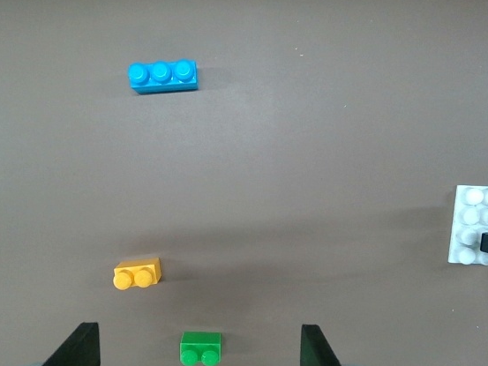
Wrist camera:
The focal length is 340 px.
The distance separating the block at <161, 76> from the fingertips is 396 millimetres.
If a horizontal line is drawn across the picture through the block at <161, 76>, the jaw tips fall below it.
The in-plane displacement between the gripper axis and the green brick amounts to 30 millimetres to the left and 191 millimetres down.
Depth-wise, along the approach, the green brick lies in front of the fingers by 351 millimetres.
